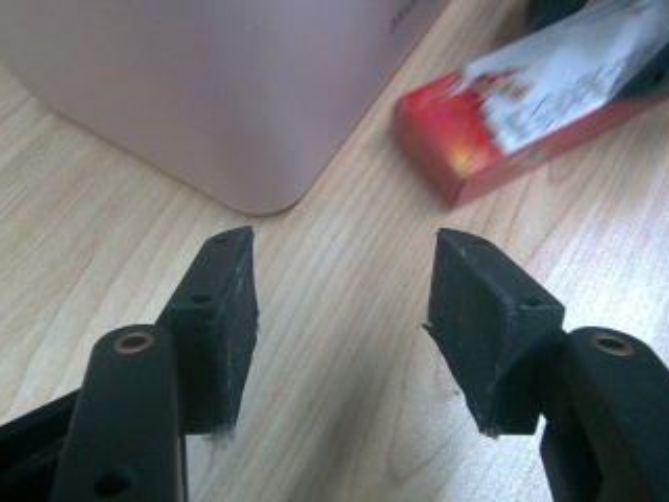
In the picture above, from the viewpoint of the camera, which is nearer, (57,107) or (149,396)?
(149,396)

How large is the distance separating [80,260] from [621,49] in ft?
0.692

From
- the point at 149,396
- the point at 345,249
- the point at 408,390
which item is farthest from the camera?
the point at 345,249

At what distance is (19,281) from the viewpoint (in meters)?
0.162

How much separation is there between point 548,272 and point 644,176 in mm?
55

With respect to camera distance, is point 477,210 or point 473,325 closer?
point 473,325

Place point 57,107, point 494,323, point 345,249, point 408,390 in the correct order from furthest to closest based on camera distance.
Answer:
point 57,107, point 345,249, point 408,390, point 494,323

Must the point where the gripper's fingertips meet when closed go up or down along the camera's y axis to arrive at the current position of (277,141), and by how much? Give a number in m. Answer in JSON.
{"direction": "up", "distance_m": 0.040}

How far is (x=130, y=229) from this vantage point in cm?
17.0

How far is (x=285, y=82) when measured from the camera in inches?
4.71

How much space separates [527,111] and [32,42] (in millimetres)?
167

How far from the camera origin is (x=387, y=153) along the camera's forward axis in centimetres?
17.9

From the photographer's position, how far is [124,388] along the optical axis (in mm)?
60

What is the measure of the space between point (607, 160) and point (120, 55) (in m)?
0.170

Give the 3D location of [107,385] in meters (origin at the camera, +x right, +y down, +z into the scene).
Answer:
(-0.031, 0.019, 0.060)

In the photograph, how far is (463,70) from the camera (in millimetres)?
166

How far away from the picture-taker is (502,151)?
0.151 m

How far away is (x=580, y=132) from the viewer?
0.167 metres

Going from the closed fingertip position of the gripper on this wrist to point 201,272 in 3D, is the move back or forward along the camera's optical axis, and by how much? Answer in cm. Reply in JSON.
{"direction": "back", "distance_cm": 3.0}

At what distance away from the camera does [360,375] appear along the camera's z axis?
144 millimetres

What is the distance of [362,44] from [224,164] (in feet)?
0.191

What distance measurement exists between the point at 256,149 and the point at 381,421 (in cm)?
9.0

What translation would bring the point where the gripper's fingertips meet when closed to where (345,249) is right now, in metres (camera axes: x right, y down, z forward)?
(0.002, -0.008, 0.048)

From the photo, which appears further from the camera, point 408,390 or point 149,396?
point 408,390

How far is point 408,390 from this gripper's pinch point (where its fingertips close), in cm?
5.0

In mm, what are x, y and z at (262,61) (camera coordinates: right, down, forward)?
(-18, -47, 110)

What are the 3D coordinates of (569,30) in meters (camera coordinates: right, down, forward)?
(0.086, -0.081, 0.172)
